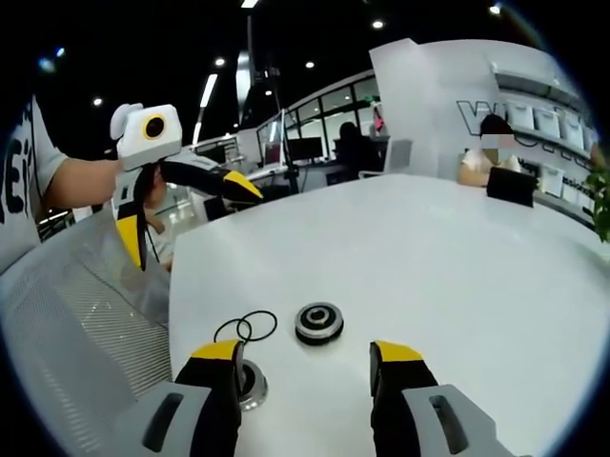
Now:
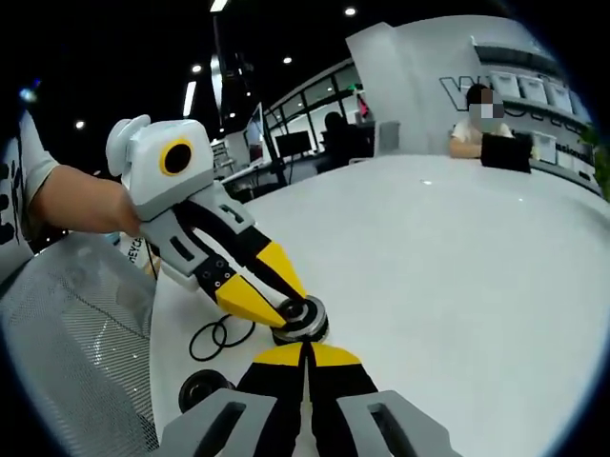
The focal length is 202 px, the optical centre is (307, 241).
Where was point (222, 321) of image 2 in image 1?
[246, 318]
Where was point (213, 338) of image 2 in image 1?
[237, 332]
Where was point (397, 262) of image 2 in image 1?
[401, 281]
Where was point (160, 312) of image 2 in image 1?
[178, 303]
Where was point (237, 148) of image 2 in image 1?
[249, 144]
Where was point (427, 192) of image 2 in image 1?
[434, 217]
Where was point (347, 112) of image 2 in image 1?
[361, 123]
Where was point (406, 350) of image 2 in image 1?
hidden
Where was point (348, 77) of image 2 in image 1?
[367, 88]
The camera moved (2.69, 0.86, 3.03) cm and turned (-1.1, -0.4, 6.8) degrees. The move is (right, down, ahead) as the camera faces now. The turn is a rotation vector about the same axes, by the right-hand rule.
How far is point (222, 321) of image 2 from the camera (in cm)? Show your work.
In image 1: (246, 318)
Lens distortion: too large to triangulate
Estimated depth ≈ 17.2 cm
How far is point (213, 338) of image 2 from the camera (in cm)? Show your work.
In image 1: (237, 332)
Lens distortion: too large to triangulate
Estimated depth ≈ 15.2 cm
